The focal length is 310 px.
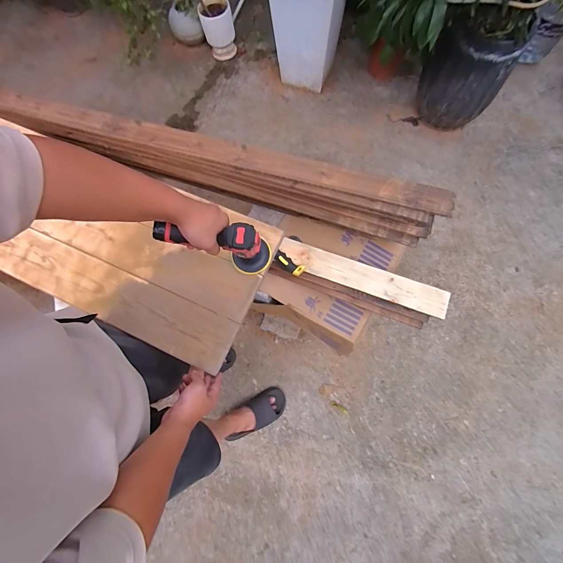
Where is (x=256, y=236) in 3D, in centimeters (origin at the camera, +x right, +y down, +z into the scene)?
(-4.5, -8.0, 55.6)

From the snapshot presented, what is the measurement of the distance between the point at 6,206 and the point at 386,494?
4.741 feet

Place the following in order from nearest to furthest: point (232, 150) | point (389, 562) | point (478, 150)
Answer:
point (232, 150) < point (389, 562) < point (478, 150)

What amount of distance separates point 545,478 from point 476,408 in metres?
0.337

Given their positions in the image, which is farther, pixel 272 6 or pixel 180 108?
pixel 180 108

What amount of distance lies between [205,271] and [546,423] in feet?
4.961

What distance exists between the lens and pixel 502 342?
4.516ft

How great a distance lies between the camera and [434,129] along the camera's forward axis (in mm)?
1674

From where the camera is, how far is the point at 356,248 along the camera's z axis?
0.965 metres

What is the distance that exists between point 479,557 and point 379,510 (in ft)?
1.239

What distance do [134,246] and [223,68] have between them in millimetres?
1635

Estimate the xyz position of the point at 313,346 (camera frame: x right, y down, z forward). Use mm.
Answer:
(137, 281, 1350)

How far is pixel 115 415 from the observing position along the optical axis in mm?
498

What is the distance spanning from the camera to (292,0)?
4.591ft

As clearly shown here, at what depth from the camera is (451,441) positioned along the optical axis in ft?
4.132

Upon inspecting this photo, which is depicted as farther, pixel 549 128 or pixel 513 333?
pixel 549 128

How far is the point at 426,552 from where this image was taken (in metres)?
1.139

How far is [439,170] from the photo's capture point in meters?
1.638

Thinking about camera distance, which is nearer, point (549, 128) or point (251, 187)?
point (251, 187)

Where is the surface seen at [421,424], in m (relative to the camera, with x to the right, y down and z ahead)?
(0.571, 0.582, 1.275)

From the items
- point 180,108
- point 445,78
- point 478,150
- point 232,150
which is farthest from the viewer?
point 180,108

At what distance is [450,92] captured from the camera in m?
1.443

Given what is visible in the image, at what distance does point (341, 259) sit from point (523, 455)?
1.158 m
